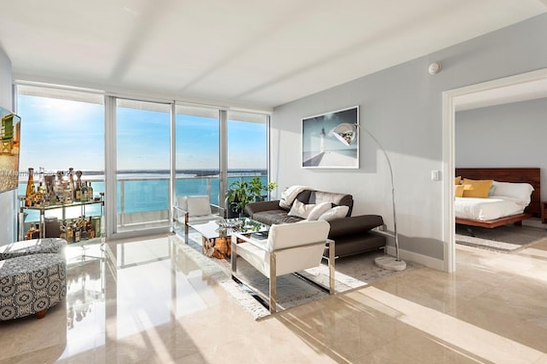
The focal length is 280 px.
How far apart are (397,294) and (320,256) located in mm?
838

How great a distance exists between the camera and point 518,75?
288 cm

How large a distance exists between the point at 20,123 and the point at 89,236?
165 cm

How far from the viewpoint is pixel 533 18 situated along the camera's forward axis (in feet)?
9.09

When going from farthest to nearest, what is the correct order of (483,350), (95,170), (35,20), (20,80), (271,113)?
(271,113), (95,170), (20,80), (35,20), (483,350)

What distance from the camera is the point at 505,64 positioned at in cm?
298

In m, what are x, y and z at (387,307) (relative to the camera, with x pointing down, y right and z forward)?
(1.12, 1.01, 2.61)

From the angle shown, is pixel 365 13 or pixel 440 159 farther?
pixel 440 159

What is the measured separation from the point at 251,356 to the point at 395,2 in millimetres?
2964

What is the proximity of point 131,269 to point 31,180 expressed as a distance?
1695mm

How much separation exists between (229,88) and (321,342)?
4.16 metres

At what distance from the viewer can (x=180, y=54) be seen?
133 inches

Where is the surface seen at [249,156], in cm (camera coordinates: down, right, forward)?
(-61, -58, 665)

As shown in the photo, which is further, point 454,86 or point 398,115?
point 398,115

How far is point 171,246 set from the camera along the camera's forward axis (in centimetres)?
445

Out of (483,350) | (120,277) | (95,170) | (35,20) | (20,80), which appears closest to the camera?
(483,350)

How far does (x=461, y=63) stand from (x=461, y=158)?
4481 millimetres

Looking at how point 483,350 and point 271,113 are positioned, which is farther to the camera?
point 271,113

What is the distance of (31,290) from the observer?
7.28 feet

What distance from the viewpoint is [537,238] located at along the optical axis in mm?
5078

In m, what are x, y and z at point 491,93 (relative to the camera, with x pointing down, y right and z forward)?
(-1.63, 3.99, 5.36)

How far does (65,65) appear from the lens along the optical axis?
359 cm

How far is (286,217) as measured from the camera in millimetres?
4720
